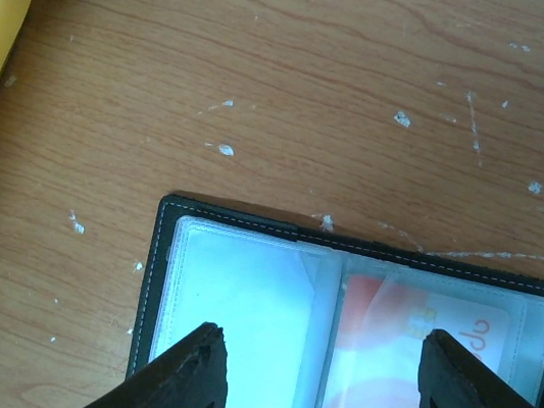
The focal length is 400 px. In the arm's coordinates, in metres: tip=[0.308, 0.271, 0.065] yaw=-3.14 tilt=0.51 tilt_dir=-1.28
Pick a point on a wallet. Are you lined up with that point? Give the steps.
Wallet: pixel (327, 315)
Going straight down, the gripper lands at: (347, 302)
Error right in the picture ≈ -0.007 m
Error up in the picture ≈ -0.005 m
Picture right, in the arm's axes = (cos(yaw), sin(yaw)) = (cos(-3.14), sin(-3.14)) = (-1.000, -0.002)
Picture up, in the arm's axes = (-sin(yaw), cos(yaw)) = (0.002, -1.000)
Move = error right × picture right + error up × picture up = -0.007 × (-1.000, -0.002) + (-0.005) × (0.002, -1.000) = (0.007, 0.005) m
New position = tip + move = (0.308, 0.271) + (0.007, 0.005) = (0.315, 0.276) m
Distance to move = √(0.007² + 0.005²) = 0.009 m
Lined up (within 0.02 m)? 0.009 < 0.02, so yes
